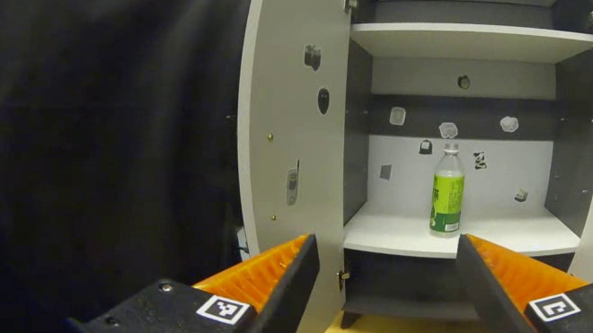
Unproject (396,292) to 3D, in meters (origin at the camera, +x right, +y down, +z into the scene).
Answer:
(0.204, 0.349, 0.596)

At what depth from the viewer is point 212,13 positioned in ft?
2.238

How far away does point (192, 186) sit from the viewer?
75.4cm

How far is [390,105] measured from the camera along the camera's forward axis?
2.163ft

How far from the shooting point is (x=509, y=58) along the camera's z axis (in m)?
0.477

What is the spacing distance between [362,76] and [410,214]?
38.4cm

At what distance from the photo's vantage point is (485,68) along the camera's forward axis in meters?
0.530

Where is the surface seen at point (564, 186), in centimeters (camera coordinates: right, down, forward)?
(55.6, 8.6, 41.9)

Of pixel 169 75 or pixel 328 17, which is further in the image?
pixel 169 75

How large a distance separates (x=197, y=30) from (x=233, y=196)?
56.3 cm

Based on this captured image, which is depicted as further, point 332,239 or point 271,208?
point 332,239

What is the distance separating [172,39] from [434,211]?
2.410ft

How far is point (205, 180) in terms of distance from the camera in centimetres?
79.3

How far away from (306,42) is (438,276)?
67.0 centimetres

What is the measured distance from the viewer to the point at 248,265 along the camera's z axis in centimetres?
13.2

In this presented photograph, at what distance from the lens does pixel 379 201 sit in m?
0.744

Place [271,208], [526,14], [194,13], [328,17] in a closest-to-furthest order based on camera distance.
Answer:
1. [271,208]
2. [328,17]
3. [526,14]
4. [194,13]

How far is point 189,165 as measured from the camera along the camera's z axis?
28.87 inches

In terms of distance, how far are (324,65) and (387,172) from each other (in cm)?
43.2

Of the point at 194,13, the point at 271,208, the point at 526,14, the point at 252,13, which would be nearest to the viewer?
the point at 252,13

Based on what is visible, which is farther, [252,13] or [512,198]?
[512,198]

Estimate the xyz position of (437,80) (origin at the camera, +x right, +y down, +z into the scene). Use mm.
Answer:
(333, -232, 596)

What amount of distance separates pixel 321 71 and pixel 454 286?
61.7cm
